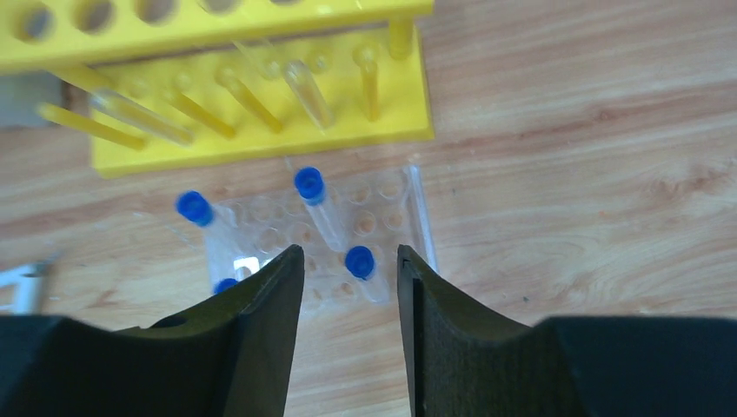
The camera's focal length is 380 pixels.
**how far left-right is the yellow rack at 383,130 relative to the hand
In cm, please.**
1.8 right

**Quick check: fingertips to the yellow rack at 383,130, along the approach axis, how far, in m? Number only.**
0.111

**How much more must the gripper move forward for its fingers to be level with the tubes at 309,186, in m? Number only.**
0.033

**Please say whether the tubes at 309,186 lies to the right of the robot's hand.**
Nope

